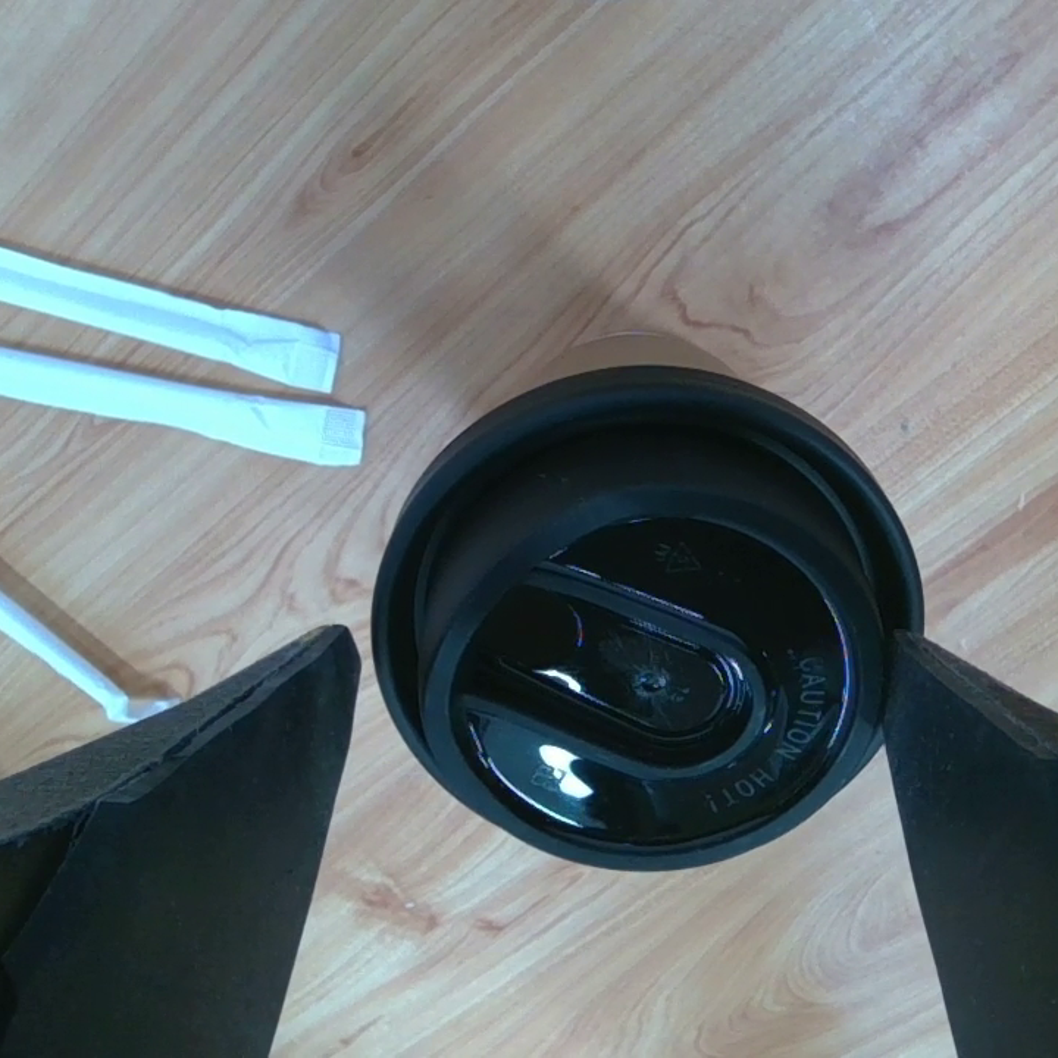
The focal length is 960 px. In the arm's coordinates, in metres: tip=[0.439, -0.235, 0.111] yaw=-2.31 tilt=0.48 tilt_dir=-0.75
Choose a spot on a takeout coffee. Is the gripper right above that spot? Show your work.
Takeout coffee: pixel (639, 639)
Spot straight below the gripper: (617, 659)
Gap right in the image: about 0.003 m
Gap up in the image: about 0.007 m
Image right, in the arm's axes = (cos(yaw), sin(yaw)) = (cos(-2.31), sin(-2.31)) = (-0.674, -0.739)
Image up, in the arm's axes = (-sin(yaw), cos(yaw)) = (0.739, -0.674)
Move = gap right * image right + gap up * image up = 0.003 * (-0.674, -0.739) + 0.007 * (0.739, -0.674) = (0.003, -0.007) m
Target = tip + move = (0.439, -0.235) + (0.003, -0.007) = (0.442, -0.242) m
Length of the move = sqrt(0.003^2 + (-0.007)^2) = 0.008 m
Lined up (within 0.02 m)? 0.008 < 0.02, so yes
